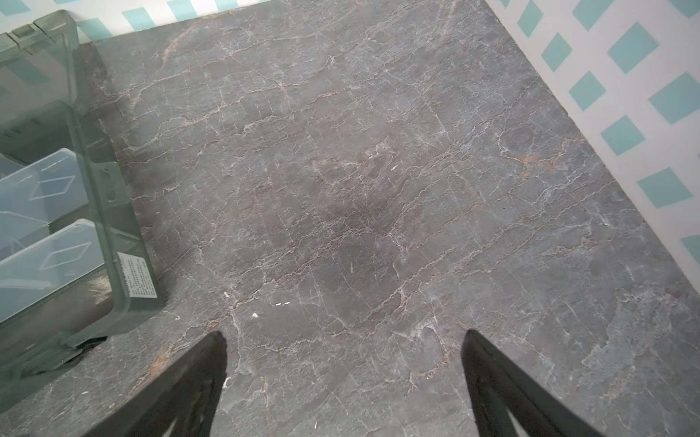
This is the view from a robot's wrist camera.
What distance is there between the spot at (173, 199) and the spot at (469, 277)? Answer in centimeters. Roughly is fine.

The distance is about 28 centimeters.

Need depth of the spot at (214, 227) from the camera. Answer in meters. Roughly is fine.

0.22 meters or so.

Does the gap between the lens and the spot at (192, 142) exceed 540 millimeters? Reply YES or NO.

NO

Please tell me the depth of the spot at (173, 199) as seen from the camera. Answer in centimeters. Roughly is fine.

24 centimeters or so.

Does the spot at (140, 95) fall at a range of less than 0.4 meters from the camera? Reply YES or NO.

YES

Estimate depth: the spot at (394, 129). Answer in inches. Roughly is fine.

Estimated at 10 inches.

